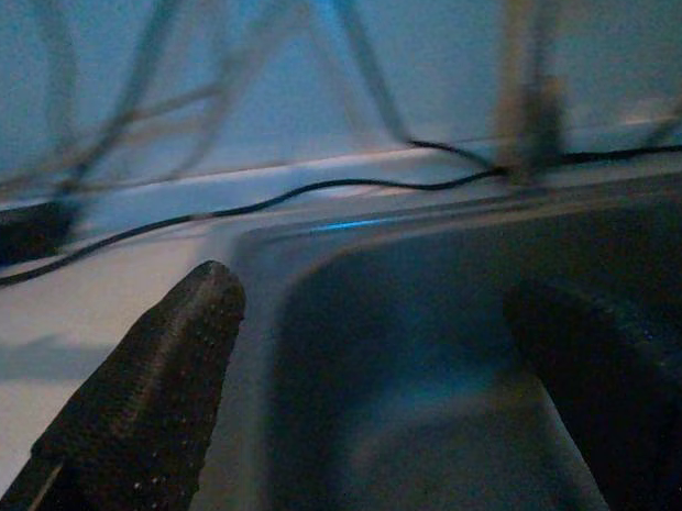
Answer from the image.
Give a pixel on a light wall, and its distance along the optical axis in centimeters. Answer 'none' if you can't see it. <268, 81>, 36.2 cm
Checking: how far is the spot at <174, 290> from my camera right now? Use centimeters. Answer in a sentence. From the lens, the spot at <174, 290> is about 9.0 cm away.
